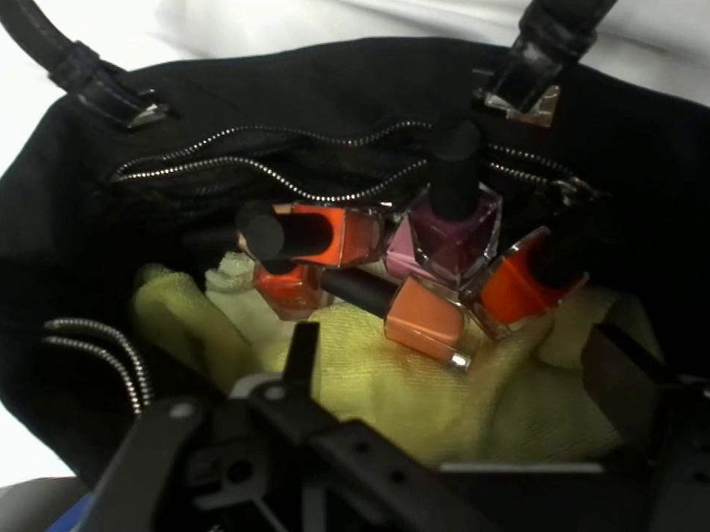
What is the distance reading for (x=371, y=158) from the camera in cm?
21.0

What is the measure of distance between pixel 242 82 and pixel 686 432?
0.512ft

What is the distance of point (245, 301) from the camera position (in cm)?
28.4

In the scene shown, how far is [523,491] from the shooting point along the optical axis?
0.090 meters

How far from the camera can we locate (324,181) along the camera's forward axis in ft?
0.754

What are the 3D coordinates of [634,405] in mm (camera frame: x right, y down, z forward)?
(69, 35, 134)

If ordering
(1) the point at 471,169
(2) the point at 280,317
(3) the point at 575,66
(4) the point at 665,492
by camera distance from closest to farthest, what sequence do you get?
(4) the point at 665,492 < (3) the point at 575,66 < (1) the point at 471,169 < (2) the point at 280,317

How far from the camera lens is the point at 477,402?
8.93 inches

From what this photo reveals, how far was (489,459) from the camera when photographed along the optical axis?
22.4cm

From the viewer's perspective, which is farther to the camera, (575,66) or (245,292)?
(245,292)

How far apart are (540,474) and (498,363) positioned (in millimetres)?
136

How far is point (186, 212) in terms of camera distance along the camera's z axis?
25.6 centimetres

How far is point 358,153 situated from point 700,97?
13.8cm

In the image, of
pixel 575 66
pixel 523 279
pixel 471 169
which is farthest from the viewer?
pixel 523 279

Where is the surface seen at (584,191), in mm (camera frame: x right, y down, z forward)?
(76, -25, 179)

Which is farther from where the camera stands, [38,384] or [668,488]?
[38,384]

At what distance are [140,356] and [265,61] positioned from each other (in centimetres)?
11.0

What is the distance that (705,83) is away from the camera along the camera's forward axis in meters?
0.212

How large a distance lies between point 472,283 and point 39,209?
169 mm

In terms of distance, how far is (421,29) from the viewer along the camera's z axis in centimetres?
23.3

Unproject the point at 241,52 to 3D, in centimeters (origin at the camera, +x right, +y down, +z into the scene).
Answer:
(-5.5, -10.4, 26.4)

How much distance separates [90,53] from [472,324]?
179 millimetres
